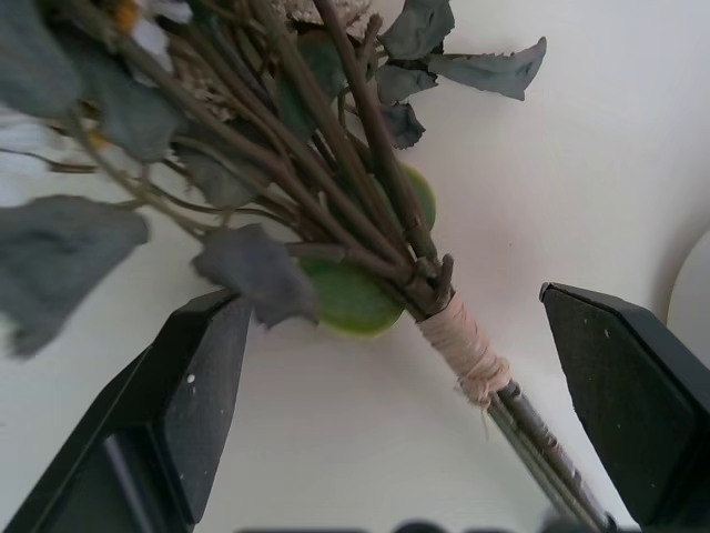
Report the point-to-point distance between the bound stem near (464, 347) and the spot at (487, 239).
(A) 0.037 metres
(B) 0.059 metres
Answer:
(A)
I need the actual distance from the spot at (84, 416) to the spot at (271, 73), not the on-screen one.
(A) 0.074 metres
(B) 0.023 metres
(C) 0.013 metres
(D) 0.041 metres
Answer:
(A)
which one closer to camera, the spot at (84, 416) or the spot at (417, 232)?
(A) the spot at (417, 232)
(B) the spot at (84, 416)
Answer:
(B)
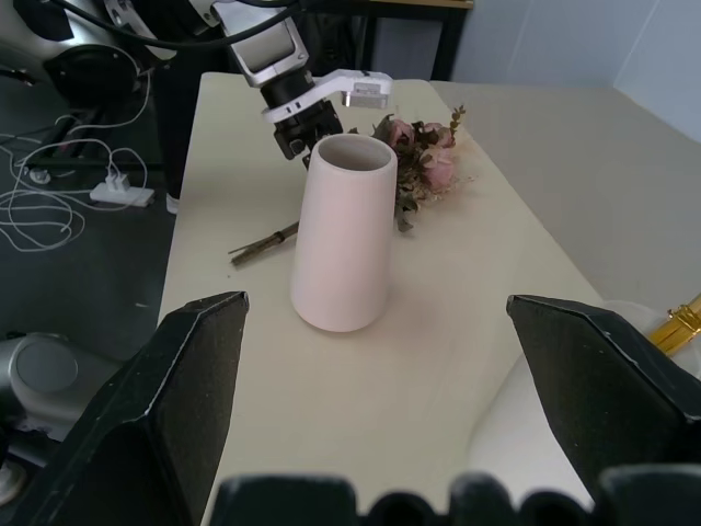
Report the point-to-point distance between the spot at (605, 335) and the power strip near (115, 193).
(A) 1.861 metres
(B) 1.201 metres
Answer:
(A)
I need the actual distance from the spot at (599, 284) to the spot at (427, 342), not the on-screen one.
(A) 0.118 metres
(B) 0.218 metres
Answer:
(B)
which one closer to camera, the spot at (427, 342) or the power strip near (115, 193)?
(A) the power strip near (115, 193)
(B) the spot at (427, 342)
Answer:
(B)
